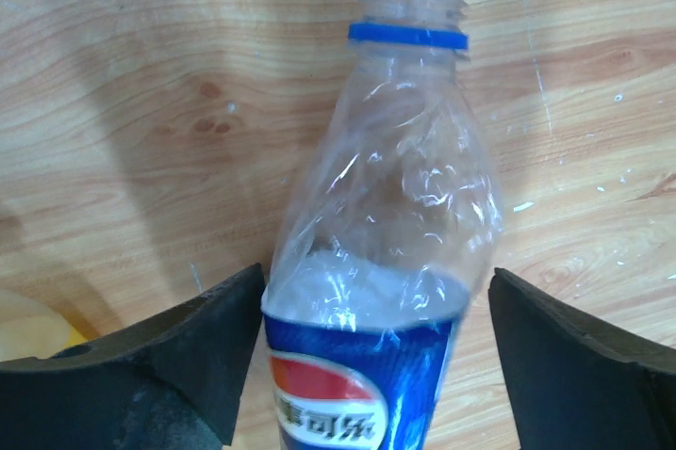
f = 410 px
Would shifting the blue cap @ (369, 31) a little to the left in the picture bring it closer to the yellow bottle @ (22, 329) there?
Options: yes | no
yes

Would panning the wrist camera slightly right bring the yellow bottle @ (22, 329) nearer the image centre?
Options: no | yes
no

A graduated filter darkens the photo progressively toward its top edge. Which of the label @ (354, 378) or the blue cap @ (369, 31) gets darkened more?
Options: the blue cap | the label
the blue cap

